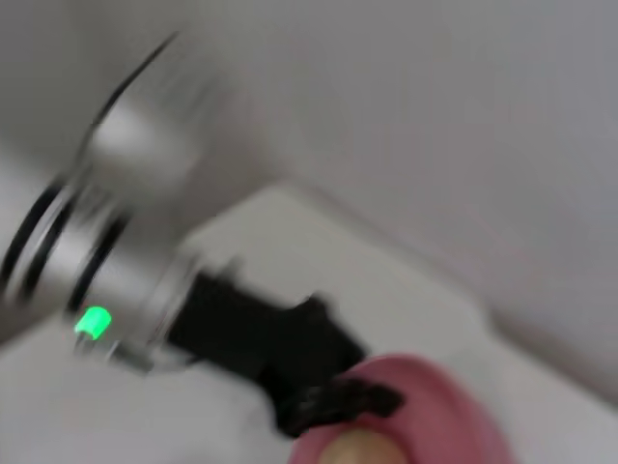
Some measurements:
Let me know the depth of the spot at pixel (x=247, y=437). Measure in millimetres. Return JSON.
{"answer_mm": 523}
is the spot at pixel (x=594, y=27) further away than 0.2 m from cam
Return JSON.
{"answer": true}
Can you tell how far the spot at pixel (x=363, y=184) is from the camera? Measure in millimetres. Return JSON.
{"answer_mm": 594}
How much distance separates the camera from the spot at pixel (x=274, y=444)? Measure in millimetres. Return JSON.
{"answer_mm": 511}
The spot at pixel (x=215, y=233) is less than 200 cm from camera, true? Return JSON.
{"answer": true}
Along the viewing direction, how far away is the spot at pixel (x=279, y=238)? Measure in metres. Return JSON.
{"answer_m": 0.724}
